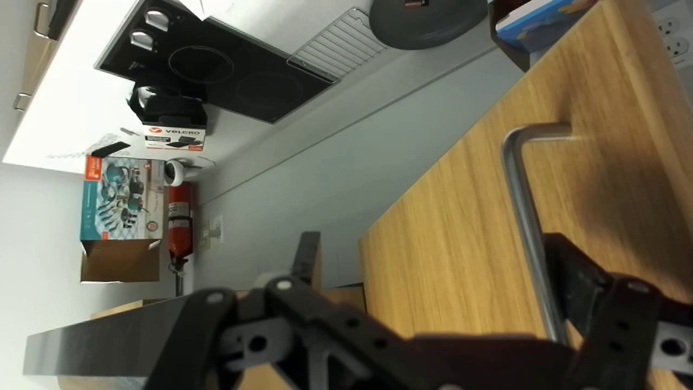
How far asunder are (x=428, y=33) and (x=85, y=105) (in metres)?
0.916

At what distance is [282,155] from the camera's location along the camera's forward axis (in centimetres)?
131.0

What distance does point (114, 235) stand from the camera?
130.4 centimetres

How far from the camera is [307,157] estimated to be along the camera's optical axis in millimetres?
1230

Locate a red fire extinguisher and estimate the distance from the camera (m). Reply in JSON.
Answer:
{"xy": [180, 216], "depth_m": 1.629}

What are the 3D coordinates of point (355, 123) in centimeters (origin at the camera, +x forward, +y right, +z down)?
(110.8, 2.1, -20.2)

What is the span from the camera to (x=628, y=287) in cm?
11.3

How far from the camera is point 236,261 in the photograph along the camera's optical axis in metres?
1.436

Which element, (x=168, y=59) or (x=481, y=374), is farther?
(x=168, y=59)

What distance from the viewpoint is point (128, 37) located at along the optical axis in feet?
2.735

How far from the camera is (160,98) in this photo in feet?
3.349

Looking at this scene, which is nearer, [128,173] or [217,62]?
[217,62]

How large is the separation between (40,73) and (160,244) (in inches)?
26.09

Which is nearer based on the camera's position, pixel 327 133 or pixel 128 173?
pixel 327 133

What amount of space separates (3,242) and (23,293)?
18.7cm

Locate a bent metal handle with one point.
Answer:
(524, 206)

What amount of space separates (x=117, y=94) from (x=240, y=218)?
57.5 cm

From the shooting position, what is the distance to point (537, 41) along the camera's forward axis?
0.716 metres

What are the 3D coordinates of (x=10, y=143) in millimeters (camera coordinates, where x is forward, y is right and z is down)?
(1232, -1048, -162)
